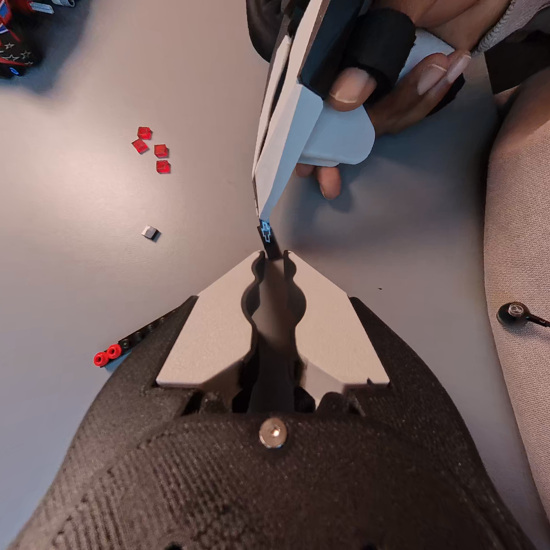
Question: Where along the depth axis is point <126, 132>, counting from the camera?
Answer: about 7.0 inches

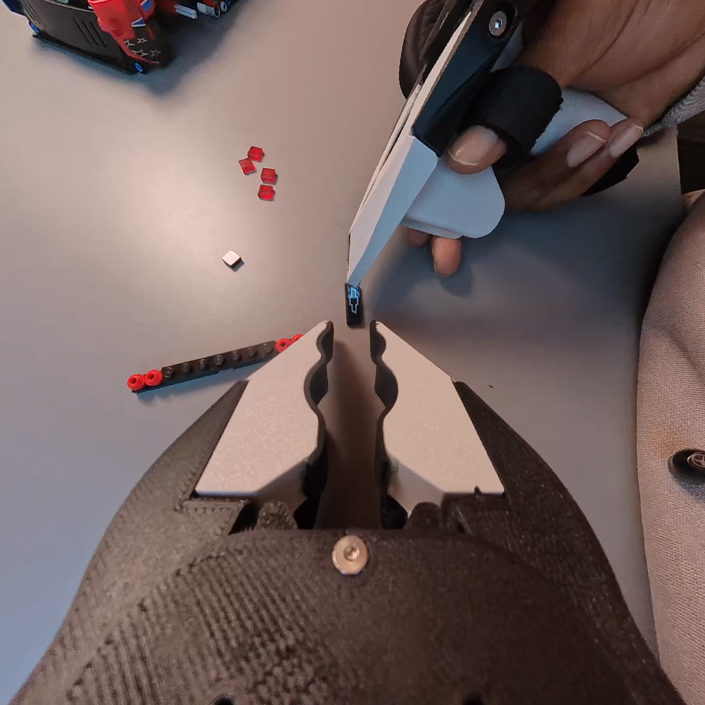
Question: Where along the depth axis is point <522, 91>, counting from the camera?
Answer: about 4.0 inches

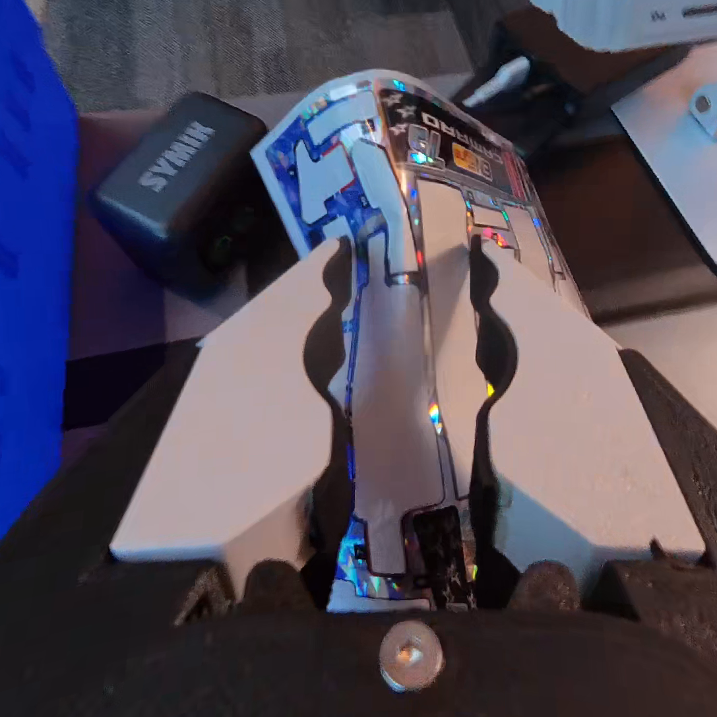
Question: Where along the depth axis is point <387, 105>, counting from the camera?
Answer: about 5.7 inches

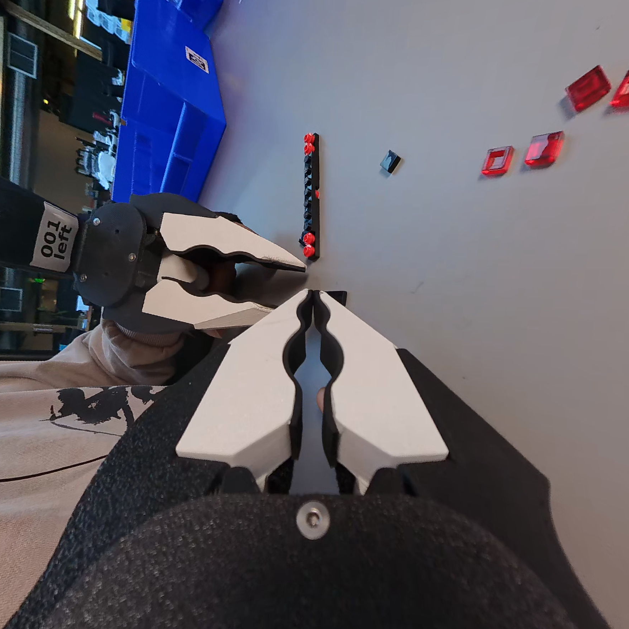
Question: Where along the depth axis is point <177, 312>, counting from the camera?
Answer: about 7.3 inches

